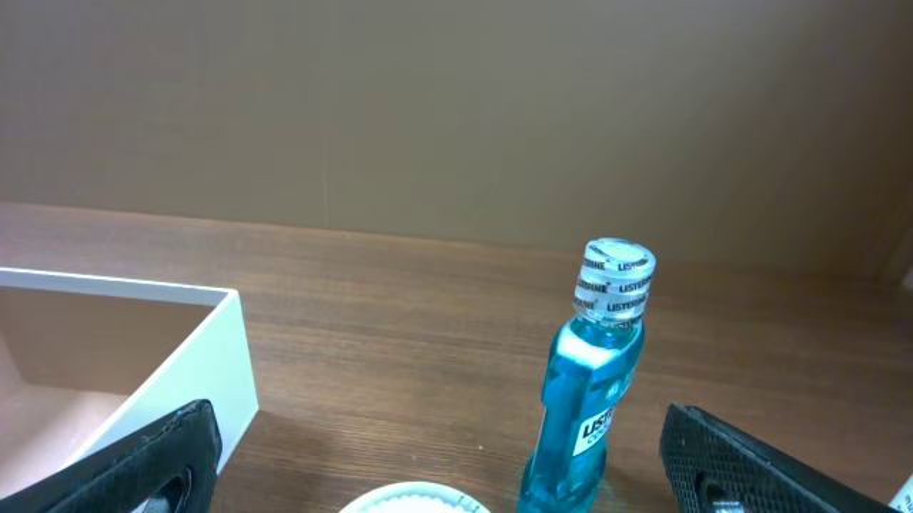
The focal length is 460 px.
Input: Is the Euclidean distance from the gripper fingertips to the teal bottle greater than 6.8 cm?
(a) No
(b) Yes
Output: b
Input: Looking at the picture, would you say the box @ 121,348 is left or right of the white cap @ 619,262?
(a) left
(b) right
Output: a
Input: Is advancing the gripper 50 cm enough to take its fingertips past the box @ 121,348?
(a) Yes
(b) No
Output: a
Input: Does moving the box @ 121,348 to where the white cap @ 619,262 is mean moving it farther from the camera or closer to the camera?
(a) closer
(b) farther
Output: a
